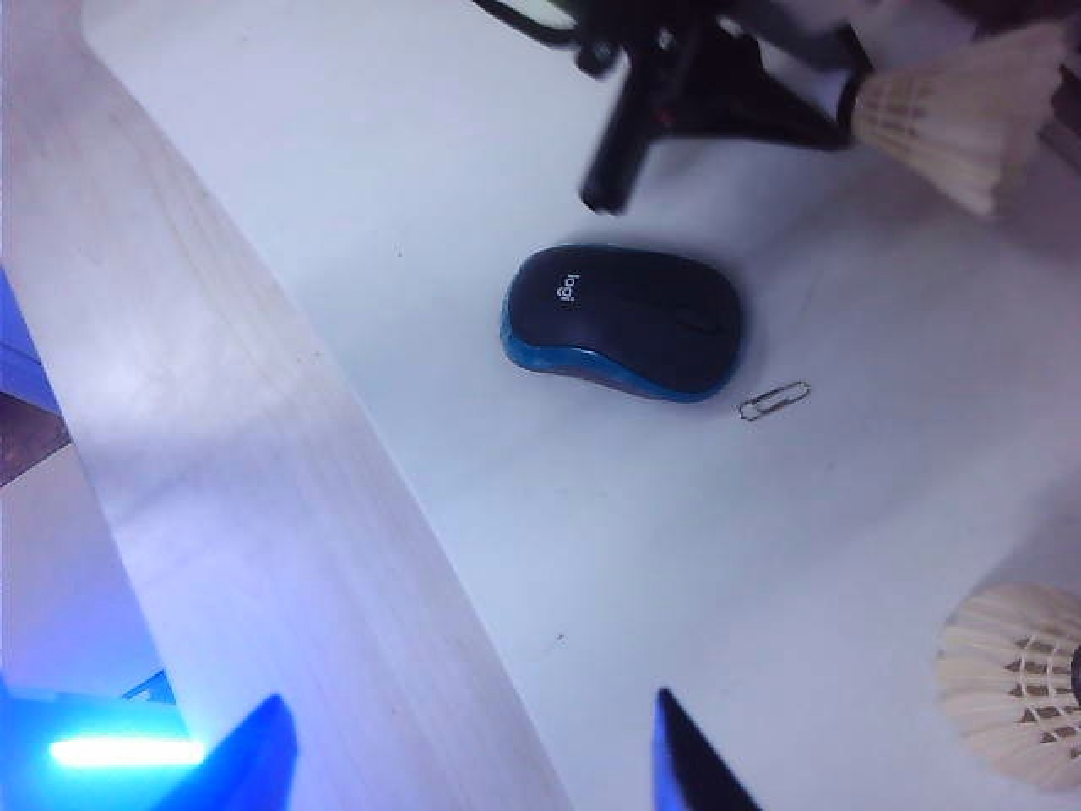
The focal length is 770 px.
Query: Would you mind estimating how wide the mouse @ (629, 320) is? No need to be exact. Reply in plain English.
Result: It measures about 54 millimeters.
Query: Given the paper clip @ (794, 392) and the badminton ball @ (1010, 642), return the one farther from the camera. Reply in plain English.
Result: It would be the paper clip.
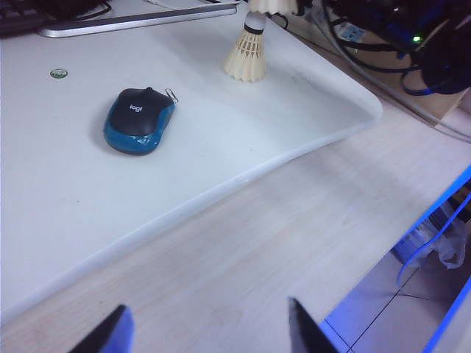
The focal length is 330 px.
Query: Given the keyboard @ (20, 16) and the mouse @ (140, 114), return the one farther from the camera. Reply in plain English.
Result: It would be the keyboard.
